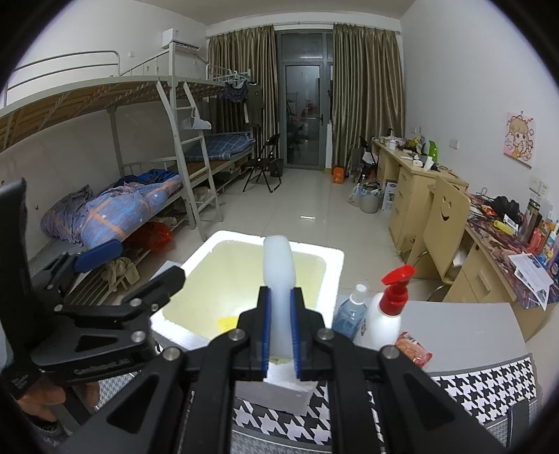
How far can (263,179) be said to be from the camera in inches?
129.19

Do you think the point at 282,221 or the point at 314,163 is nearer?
the point at 282,221

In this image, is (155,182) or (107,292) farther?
(155,182)

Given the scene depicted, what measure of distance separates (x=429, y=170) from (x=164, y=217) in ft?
8.13

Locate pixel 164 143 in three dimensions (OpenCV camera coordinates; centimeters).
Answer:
(-162.2, -133.0, 248.7)

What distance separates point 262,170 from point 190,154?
109.9 cm

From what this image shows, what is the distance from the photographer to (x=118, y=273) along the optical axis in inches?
49.55

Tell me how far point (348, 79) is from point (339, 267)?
356.6 centimetres

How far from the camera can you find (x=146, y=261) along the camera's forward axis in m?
1.60

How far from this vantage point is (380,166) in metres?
2.39

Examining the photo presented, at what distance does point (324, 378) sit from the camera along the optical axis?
2.57 inches

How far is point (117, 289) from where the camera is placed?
1296mm

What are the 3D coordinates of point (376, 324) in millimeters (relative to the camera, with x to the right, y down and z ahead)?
(100, 90, 195)

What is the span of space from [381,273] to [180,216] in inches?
78.30

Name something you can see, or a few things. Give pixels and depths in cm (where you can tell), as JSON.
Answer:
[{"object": "table", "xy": [464, 325]}, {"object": "spray bottle", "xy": [386, 314], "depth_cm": 19.0}]

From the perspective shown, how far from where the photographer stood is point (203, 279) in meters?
0.25

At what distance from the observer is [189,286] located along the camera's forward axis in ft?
0.74

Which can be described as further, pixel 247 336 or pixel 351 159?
pixel 351 159
